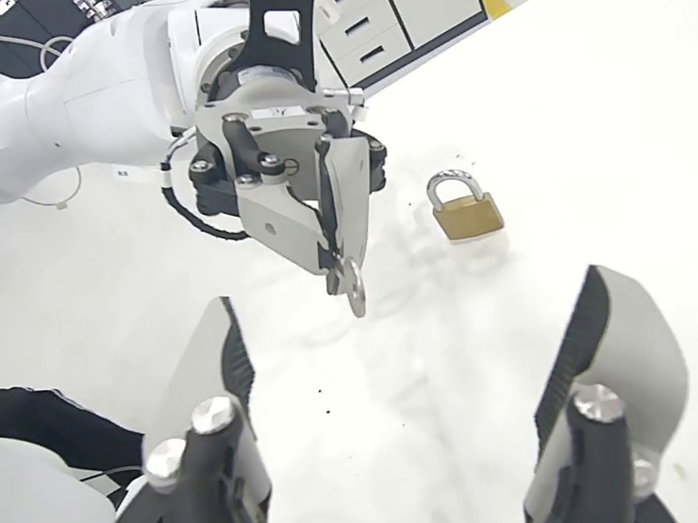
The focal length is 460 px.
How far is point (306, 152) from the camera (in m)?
0.213
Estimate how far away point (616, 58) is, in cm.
38.5
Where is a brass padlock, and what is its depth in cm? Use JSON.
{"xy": [471, 217], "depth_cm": 33.4}
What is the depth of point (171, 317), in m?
1.776
